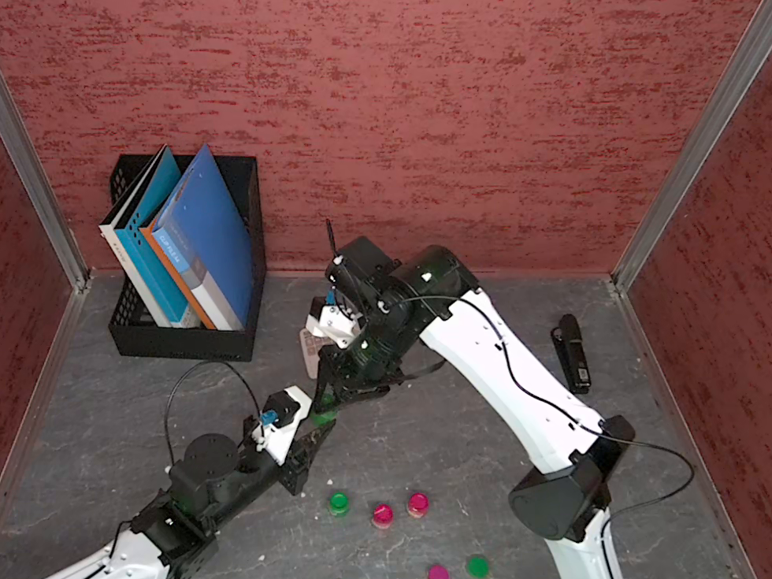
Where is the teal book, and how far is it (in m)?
(133, 239), 0.888 m
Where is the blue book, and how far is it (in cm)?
(201, 226), 92.4 cm
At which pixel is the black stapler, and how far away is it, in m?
(567, 336), 1.101 m
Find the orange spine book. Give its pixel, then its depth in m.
(205, 321), 1.020 m
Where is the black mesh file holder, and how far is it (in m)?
(135, 331), 1.097 m
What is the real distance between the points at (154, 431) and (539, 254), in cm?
85.1
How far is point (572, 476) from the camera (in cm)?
49.4
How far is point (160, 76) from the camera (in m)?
0.930
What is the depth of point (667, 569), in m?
0.854
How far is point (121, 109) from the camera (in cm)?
97.2
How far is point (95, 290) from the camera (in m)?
1.211
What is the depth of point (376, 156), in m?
1.038
